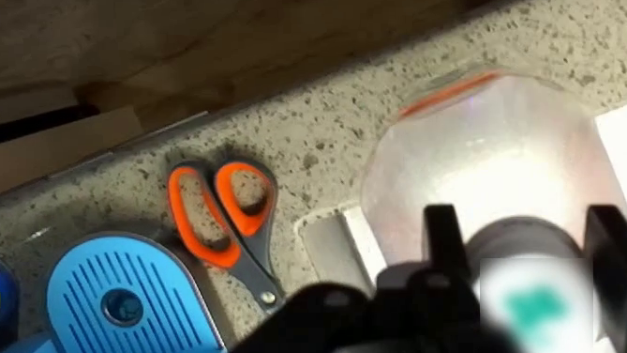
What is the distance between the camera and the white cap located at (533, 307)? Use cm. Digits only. 14.0
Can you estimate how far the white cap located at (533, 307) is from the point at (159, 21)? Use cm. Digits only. 122.7
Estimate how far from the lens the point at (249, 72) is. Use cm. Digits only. 128.5
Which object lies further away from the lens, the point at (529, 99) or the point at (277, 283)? point at (277, 283)
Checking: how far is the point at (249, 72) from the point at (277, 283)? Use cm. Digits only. 86.3
